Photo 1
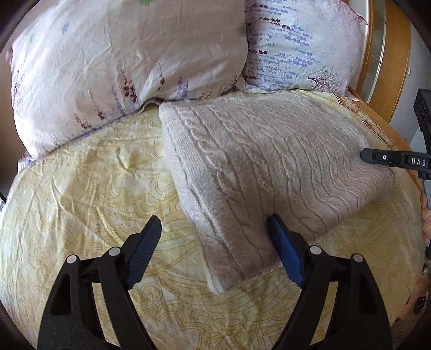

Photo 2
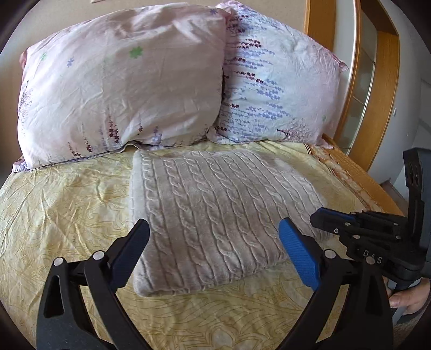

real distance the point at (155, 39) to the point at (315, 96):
411 millimetres.
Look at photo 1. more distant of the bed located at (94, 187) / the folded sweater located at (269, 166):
The bed.
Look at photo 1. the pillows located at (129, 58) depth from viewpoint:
168 millimetres.
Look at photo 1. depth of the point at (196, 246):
121 millimetres.
